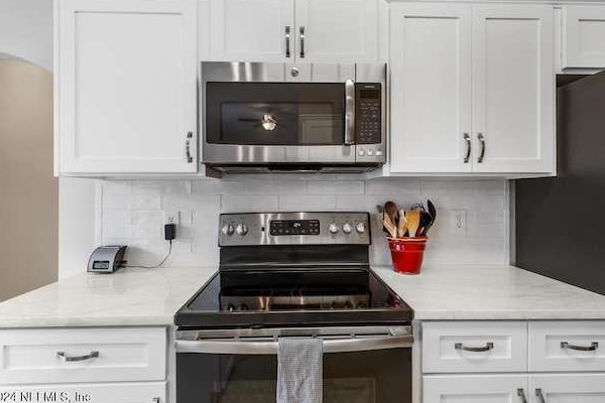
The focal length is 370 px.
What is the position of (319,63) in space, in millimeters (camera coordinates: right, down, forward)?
(67, -556, 1481)

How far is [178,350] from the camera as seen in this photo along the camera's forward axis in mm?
1144

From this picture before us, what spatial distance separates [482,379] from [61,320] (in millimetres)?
1348

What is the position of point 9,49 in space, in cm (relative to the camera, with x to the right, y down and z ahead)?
(-146, -76, 182)

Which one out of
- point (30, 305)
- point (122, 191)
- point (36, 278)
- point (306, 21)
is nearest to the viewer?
point (30, 305)

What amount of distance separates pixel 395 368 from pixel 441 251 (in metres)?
0.87

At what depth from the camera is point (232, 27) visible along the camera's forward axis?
151cm

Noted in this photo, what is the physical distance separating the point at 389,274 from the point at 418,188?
1.59 feet

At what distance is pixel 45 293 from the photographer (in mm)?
1395

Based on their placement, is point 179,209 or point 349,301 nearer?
point 349,301

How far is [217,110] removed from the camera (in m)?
1.47

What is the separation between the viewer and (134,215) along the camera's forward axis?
1.84m

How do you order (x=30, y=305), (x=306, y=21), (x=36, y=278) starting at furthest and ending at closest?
(x=36, y=278) → (x=306, y=21) → (x=30, y=305)

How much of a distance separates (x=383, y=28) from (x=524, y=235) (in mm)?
1192

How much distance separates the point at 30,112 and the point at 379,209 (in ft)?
9.32

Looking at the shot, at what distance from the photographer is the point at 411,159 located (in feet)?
5.03

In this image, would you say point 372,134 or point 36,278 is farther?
point 36,278

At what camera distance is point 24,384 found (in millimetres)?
1135

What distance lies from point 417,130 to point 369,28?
467 millimetres

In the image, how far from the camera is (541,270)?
5.50 ft

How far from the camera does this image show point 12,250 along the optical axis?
286 centimetres

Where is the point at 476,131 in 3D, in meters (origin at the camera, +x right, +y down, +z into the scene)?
(0.73, -0.29, 1.54)

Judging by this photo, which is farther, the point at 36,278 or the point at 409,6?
the point at 36,278
